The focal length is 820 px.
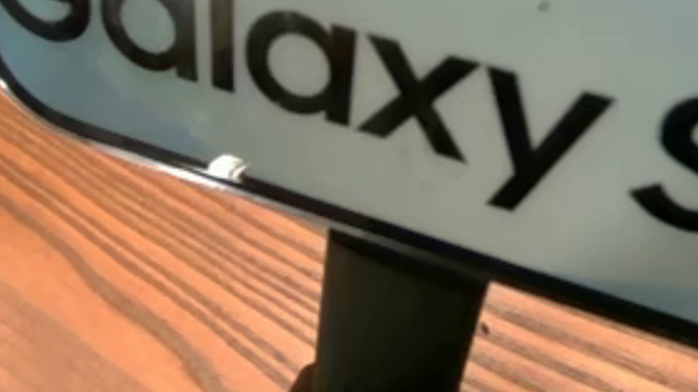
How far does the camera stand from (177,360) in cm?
31.9

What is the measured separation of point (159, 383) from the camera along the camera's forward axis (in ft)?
1.090

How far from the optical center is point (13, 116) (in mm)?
385

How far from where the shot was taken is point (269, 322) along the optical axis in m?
0.274

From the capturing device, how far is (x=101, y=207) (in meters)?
0.340

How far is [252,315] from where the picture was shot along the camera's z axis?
0.280 meters

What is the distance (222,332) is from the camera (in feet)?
0.968

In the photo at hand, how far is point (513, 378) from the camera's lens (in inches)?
8.23

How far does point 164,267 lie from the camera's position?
315 millimetres
